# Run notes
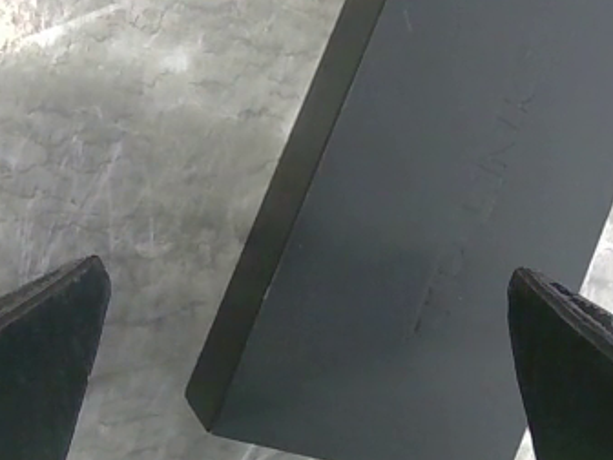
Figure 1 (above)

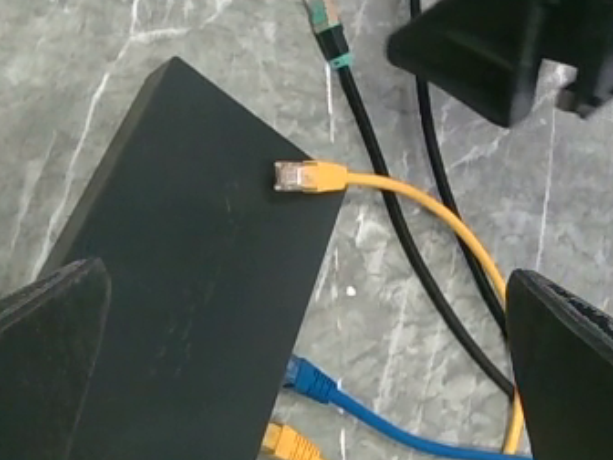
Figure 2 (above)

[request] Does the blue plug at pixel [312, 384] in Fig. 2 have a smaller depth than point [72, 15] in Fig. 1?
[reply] no
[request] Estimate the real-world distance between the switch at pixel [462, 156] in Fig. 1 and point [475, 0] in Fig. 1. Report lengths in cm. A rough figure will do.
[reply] 4 cm
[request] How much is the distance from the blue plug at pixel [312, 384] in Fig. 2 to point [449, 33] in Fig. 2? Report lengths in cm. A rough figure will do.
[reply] 16 cm
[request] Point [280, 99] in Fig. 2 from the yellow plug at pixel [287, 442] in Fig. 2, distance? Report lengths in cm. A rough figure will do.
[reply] 16 cm
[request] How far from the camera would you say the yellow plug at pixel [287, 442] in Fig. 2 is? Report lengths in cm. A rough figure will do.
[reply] 29 cm
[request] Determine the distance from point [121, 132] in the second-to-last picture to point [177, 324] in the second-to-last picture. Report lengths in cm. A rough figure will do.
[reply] 5 cm
